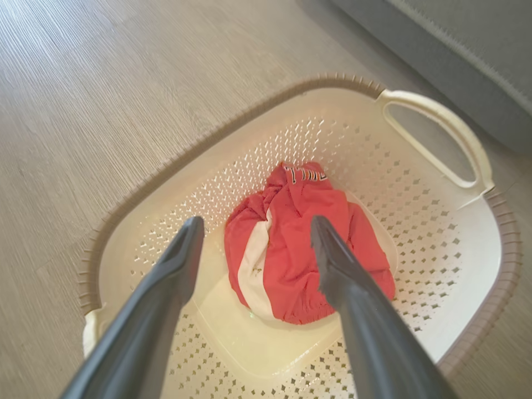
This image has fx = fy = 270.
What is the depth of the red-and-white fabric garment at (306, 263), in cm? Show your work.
Physical size: about 17.4 cm
Edge pixels: (279, 166), (322, 317)
Apparent size = sqrt((322 - 279)^2 + (317 - 166)^2) = 157 px
Depth = focal length * physical size / apparent size = 270 * 17.4 / 157 = 29.9 cm
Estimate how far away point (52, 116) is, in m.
0.419
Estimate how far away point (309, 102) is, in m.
0.255
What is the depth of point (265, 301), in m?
0.287
